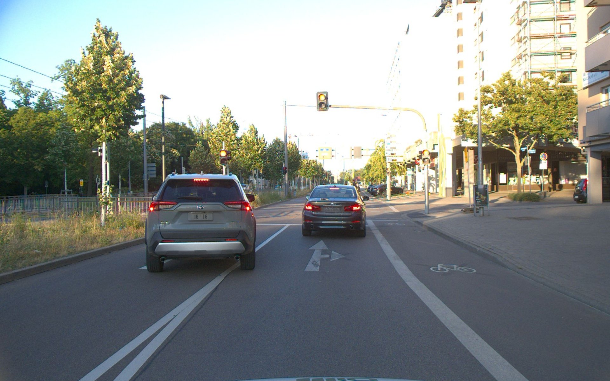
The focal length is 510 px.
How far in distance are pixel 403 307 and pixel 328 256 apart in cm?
421

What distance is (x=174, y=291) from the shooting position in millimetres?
7285

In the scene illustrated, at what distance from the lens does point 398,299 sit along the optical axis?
22.3 ft

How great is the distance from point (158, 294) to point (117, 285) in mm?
882

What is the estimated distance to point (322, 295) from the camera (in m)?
7.04

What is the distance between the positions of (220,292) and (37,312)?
2.29m

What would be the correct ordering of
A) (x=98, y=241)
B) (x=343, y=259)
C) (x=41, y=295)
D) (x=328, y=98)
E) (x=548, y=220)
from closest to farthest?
(x=41, y=295) < (x=343, y=259) < (x=98, y=241) < (x=548, y=220) < (x=328, y=98)

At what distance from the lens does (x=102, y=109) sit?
15577mm

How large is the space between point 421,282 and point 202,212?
3551mm

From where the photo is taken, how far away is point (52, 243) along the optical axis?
36.0 feet

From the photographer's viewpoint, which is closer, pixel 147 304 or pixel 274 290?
pixel 147 304

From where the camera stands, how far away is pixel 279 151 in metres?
54.8

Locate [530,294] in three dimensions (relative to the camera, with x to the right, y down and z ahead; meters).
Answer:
(3.04, 1.41, 7.08)

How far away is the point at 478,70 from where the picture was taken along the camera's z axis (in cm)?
2136

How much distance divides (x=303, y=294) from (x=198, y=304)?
148 cm

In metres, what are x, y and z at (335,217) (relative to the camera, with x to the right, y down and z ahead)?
(0.69, 0.81, 14.14)

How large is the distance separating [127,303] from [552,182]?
52.3 meters

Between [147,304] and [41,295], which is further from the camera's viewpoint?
[41,295]

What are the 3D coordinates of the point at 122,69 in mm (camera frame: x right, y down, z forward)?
(-5796, -3485, 15830)

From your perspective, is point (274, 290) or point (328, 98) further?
point (328, 98)

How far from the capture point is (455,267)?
9.36m

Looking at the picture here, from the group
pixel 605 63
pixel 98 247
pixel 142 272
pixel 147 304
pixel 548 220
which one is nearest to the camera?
pixel 147 304

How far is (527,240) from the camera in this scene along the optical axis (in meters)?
11.8
